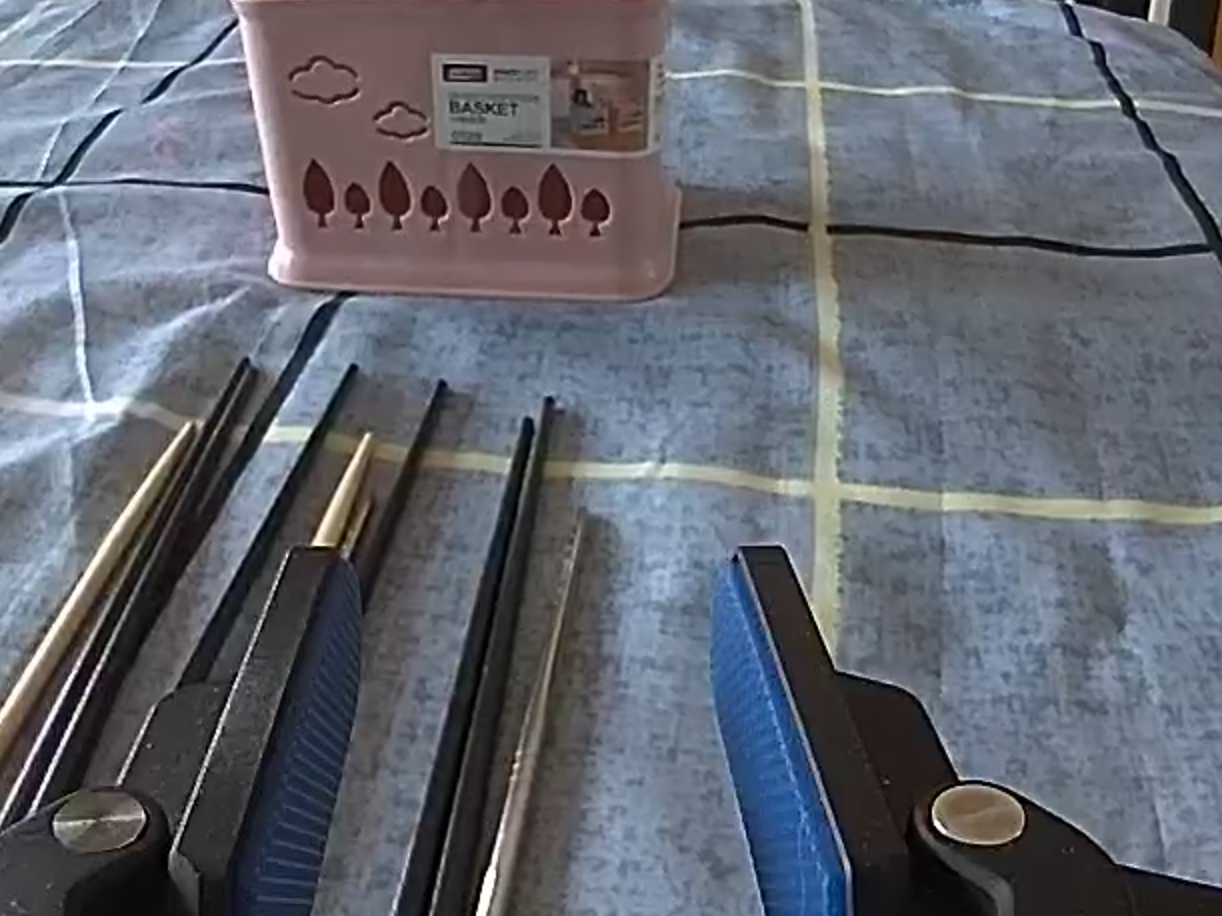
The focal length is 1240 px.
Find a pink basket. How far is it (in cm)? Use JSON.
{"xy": [451, 21], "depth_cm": 38.8}
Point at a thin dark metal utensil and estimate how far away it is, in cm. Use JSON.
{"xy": [517, 491], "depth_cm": 33.7}
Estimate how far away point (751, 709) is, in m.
0.101
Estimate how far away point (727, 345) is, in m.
0.389
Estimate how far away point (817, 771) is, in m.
0.084
